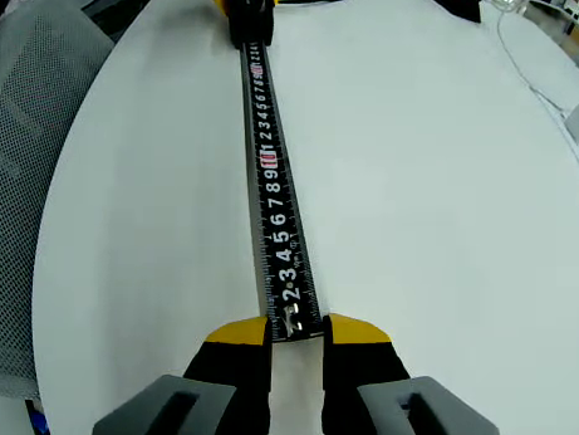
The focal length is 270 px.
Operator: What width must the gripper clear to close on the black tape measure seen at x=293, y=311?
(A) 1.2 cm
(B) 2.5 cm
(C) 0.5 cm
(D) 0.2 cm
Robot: B
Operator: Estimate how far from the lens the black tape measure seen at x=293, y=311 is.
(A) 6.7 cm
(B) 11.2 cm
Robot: B
